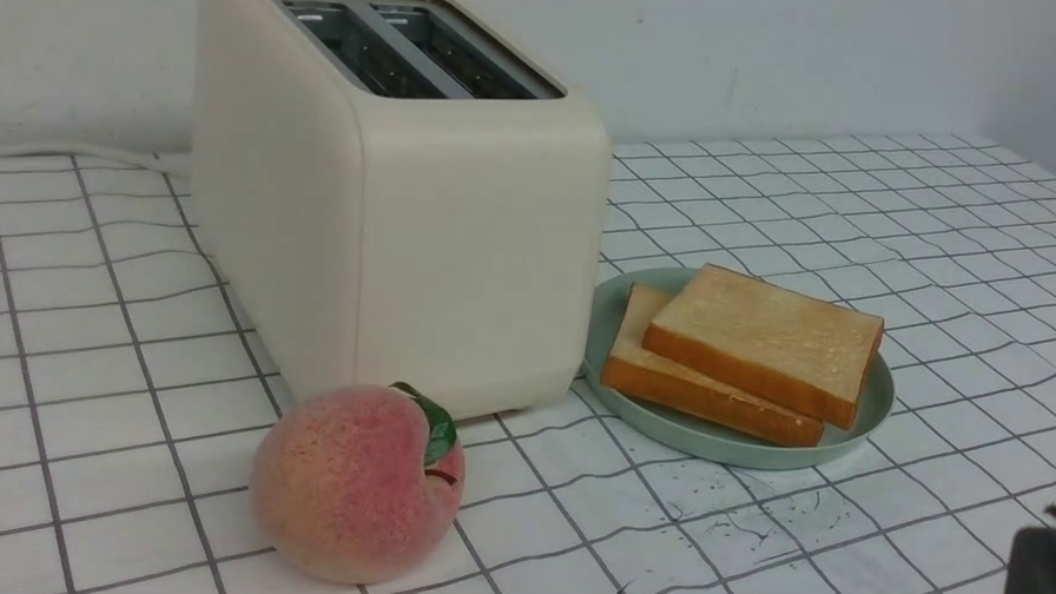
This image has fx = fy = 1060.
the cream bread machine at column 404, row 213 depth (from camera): 42 centimetres
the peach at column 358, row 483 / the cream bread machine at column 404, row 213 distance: 11 centimetres
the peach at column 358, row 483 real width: 8 centimetres
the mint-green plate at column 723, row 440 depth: 55 centimetres
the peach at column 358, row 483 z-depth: 38 centimetres
